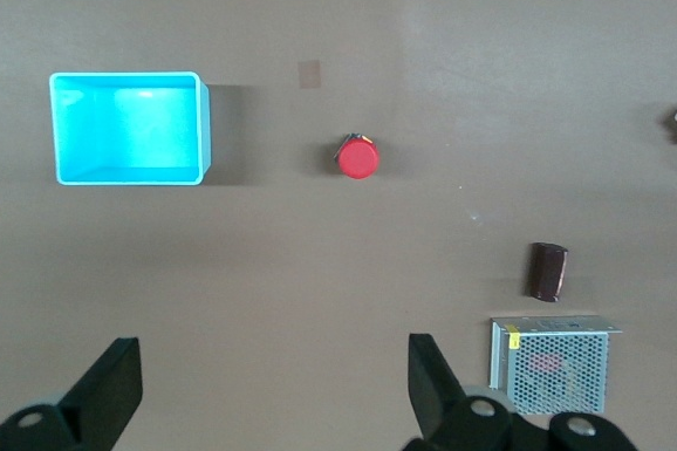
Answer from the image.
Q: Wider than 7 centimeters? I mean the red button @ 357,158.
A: No.
